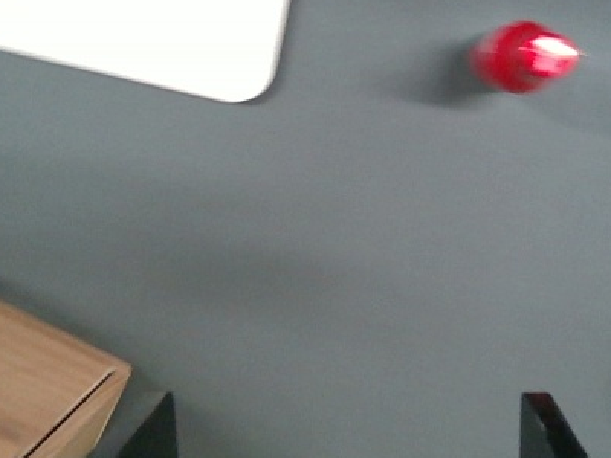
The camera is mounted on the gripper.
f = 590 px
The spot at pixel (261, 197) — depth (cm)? Maybe 57.1 cm.
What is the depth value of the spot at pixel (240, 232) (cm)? Somewhere near 58.3 cm.
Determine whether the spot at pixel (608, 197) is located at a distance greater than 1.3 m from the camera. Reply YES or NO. NO
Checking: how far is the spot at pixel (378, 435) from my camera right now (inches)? I'd estimate 24.4 in.
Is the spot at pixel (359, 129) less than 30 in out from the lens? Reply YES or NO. YES
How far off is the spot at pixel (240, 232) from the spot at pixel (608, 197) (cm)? They're about 35.3 cm apart.
